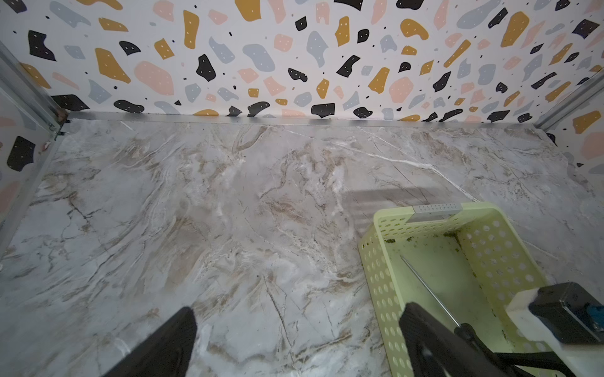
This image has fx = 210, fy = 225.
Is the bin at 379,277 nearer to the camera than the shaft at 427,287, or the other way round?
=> The bin is closer to the camera.
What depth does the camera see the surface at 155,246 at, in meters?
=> The camera is 0.299 m from the surface at 155,246.
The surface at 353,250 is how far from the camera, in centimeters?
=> 33.8 cm from the camera.
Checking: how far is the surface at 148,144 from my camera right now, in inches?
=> Somewhere near 14.8 in.
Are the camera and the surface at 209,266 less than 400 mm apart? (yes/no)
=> Yes
